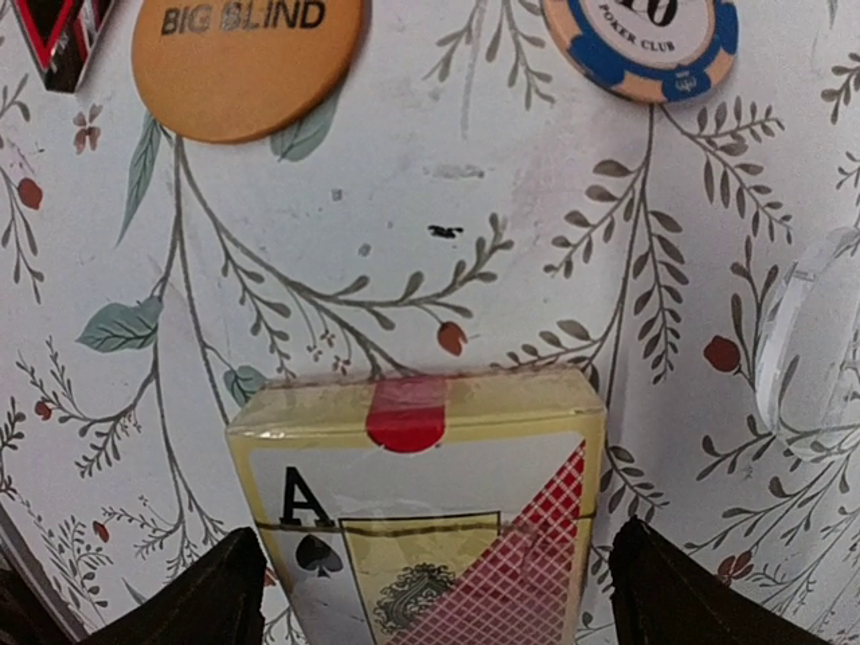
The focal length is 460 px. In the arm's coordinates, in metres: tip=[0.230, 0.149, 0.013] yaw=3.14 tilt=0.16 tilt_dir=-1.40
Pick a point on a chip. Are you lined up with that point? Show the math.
Chip: at (649, 50)
Where the gripper would land: (437, 553)
Offset right in the image ≈ 0.040 m
Offset up in the image ≈ 0.103 m
Image right, in the arm's axes = (cos(yaw), sin(yaw)) = (cos(3.14), sin(3.14)) = (-1.000, 0.002)
Image up, in the arm's axes = (-sin(yaw), cos(yaw)) = (-0.002, -1.000)
Move = offset right · image right + offset up · image up = 0.040 · (-1.000, 0.002) + 0.103 · (-0.002, -1.000) = (-0.040, -0.103) m
Target = tip + move = (0.230, 0.149) + (-0.040, -0.103) = (0.190, 0.046) m
Length of the move = √((-0.040)² + (-0.103)²) = 0.110 m
Lined up (within 0.02 m)? 0.110 ≥ 0.02, so no
